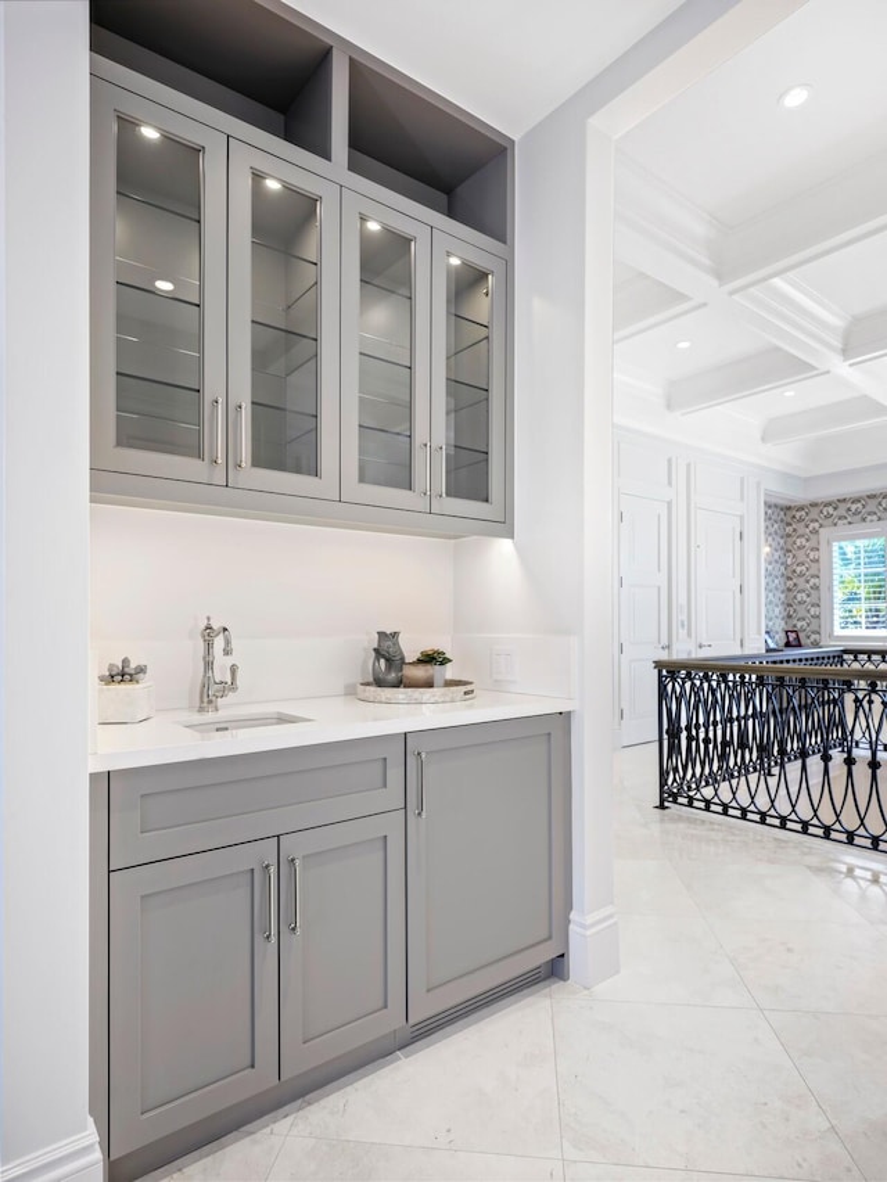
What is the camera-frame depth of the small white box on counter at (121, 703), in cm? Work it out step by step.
Edge pixels: (96, 704), (153, 704)
Physical span across the view ~ 14.0 cm
Span in the image = 153 - 96 = 57 px
Focal length ~ 690 px
Depth = focal length * physical span / span in the image = 690 * 14.0 / 57 = 169.5 cm
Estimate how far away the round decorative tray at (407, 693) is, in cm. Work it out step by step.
Edge pixels: (356, 696), (475, 690)
Physical span across the view ~ 36.6 cm
Span in the image = sqrt((475 - 356)**2 + (696 - 690)**2) = 119 px
Depth = focal length * physical span / span in the image = 690 * 36.6 / 119 = 212.2 cm
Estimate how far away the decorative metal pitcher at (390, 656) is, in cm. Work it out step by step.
Edge pixels: (389, 631), (387, 687)
Physical span across the view ~ 18.3 cm
Span in the image = sqrt((389 - 387)**2 + (687 - 631)**2) = 56 px
Depth = focal length * physical span / span in the image = 690 * 18.3 / 56 = 225.5 cm
